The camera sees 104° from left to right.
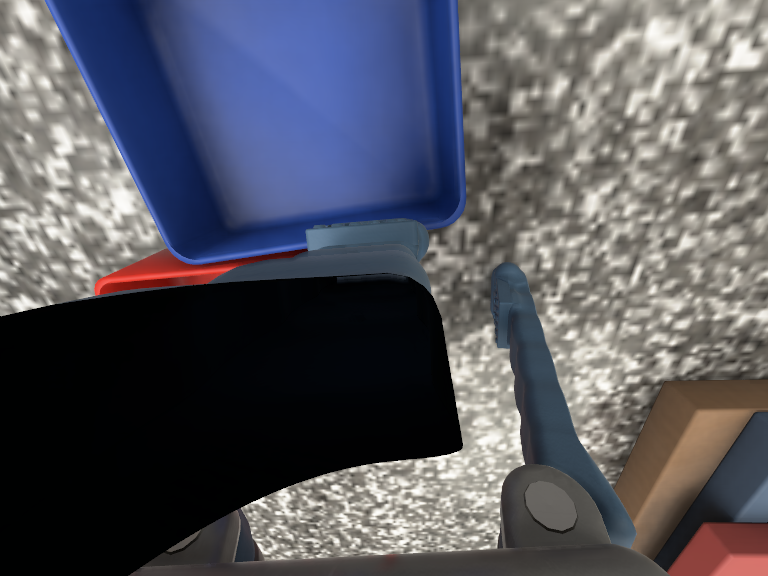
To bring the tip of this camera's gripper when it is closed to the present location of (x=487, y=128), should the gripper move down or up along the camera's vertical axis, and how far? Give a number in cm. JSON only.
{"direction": "up", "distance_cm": 8.1}

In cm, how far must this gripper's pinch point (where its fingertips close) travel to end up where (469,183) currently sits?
7.9

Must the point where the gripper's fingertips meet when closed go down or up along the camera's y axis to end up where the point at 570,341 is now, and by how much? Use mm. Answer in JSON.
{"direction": "down", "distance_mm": 26}

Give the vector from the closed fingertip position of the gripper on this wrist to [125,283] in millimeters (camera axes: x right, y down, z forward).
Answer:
(-122, -9, -33)

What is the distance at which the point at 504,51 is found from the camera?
126 mm

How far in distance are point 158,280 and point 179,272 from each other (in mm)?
53

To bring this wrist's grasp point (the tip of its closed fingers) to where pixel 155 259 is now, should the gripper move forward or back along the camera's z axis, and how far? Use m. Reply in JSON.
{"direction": "back", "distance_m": 0.032}

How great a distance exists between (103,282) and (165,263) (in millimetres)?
24

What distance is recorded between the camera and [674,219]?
154 mm

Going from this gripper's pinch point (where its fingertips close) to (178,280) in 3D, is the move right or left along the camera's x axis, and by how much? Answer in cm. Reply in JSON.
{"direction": "left", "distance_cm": 11.7}

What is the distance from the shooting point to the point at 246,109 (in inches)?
5.32

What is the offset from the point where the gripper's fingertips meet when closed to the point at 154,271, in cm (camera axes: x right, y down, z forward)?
(-9.6, -1.4, -4.9)

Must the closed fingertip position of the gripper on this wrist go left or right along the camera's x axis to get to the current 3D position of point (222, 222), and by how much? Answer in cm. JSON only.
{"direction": "left", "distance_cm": 8.2}

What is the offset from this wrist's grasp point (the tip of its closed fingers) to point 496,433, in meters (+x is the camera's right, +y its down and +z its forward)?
(0.087, 0.103, 0.049)

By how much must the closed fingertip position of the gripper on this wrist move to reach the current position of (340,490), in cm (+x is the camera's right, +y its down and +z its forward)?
(-3.6, 17.1, 8.6)

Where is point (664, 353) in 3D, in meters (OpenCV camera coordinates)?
(0.178, 0.042, 0.190)

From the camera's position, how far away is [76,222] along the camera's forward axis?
16.4cm

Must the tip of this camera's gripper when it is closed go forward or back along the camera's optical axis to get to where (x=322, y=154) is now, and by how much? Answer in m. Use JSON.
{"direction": "back", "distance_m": 0.034}

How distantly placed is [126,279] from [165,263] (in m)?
0.02

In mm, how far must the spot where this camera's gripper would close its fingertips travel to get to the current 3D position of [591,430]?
189
